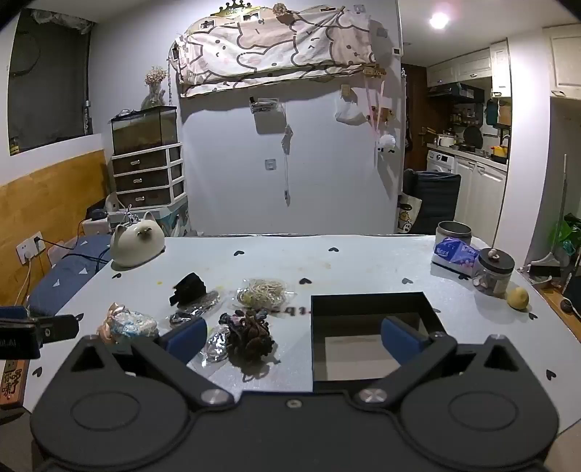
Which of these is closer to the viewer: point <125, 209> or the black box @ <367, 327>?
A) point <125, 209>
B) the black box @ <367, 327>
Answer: B
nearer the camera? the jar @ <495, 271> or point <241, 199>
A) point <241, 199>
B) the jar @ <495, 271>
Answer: B
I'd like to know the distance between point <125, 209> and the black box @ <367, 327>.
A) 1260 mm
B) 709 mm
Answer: A
